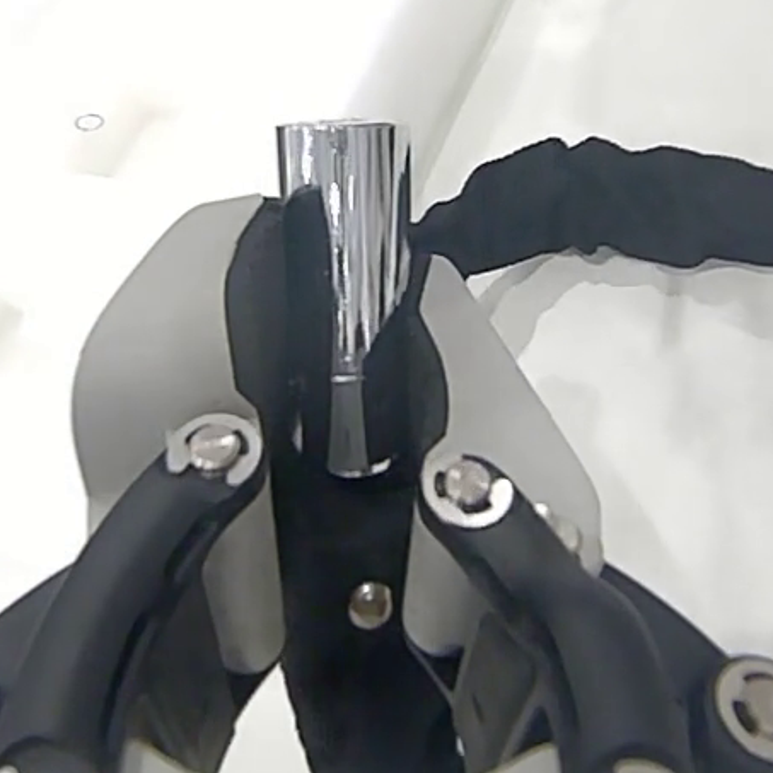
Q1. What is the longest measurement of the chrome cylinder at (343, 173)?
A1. The estimate for the length of the chrome cylinder at (343, 173) is 0.047m.

